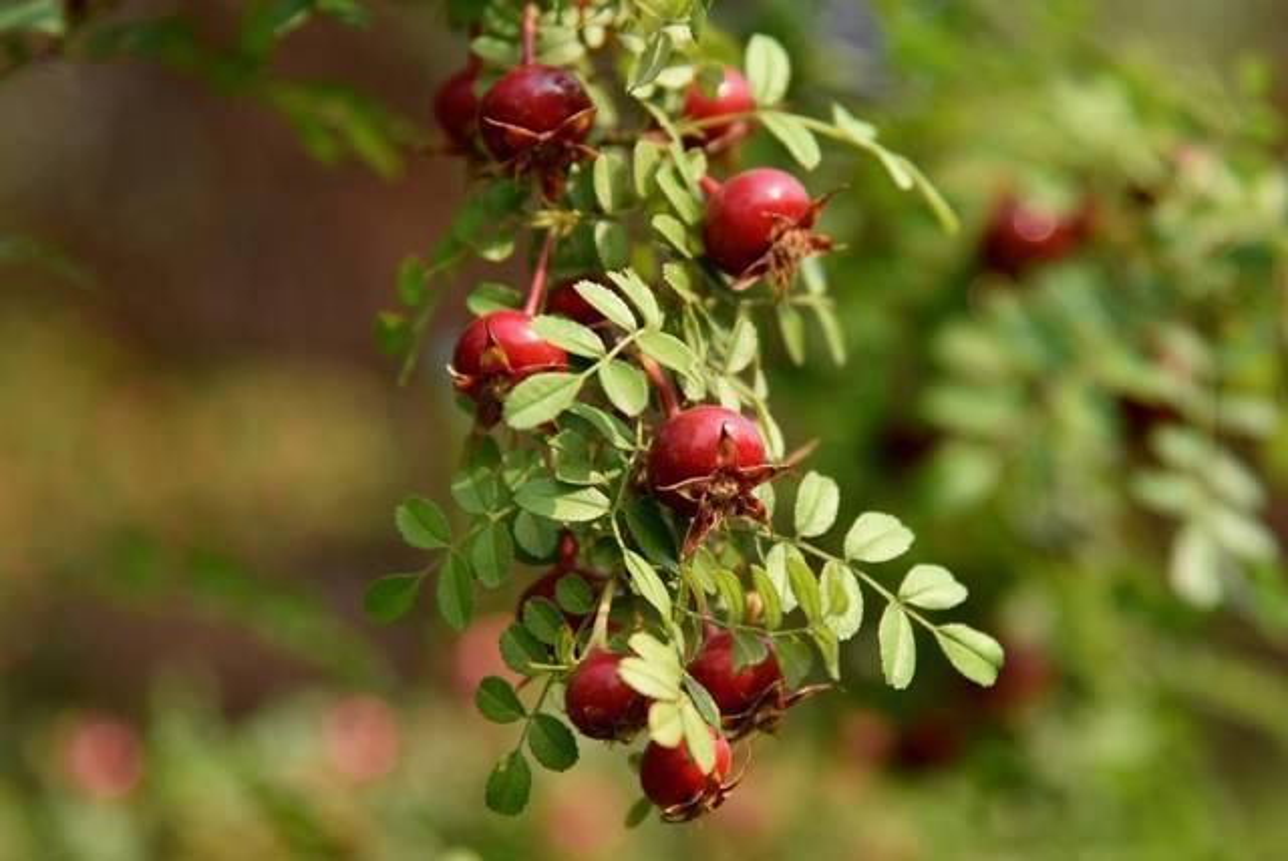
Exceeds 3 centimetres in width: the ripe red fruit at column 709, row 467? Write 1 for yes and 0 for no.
0
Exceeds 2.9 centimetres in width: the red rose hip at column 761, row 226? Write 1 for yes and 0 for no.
0
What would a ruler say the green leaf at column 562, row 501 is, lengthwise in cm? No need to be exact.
1
